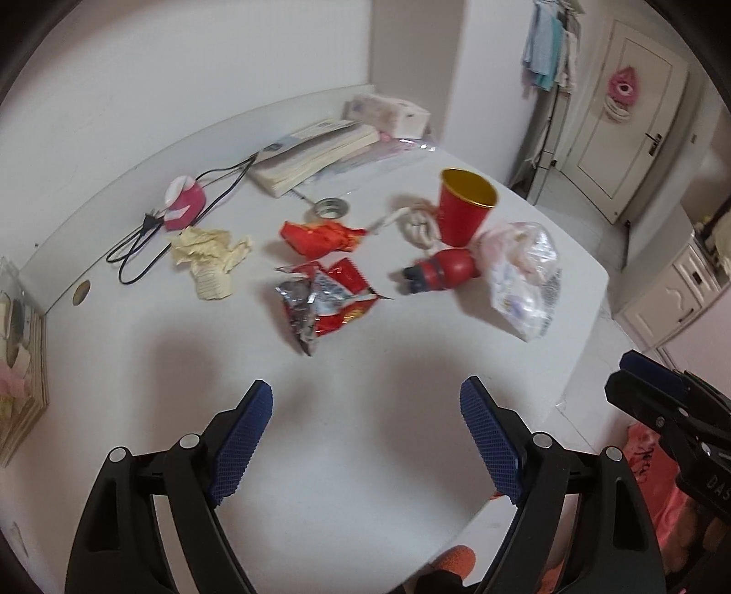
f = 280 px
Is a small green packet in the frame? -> No
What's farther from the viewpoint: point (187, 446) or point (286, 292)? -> Point (286, 292)
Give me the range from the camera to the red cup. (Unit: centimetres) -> Approx. 28.1 cm
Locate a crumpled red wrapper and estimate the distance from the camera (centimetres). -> (320, 236), 27.7 cm
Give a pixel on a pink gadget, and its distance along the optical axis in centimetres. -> (183, 204), 32.8 cm
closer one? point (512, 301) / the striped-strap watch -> I can't see the striped-strap watch here.
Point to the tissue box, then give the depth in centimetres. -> (389, 114), 39.9 cm
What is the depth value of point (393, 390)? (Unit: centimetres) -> Approx. 24.0 cm
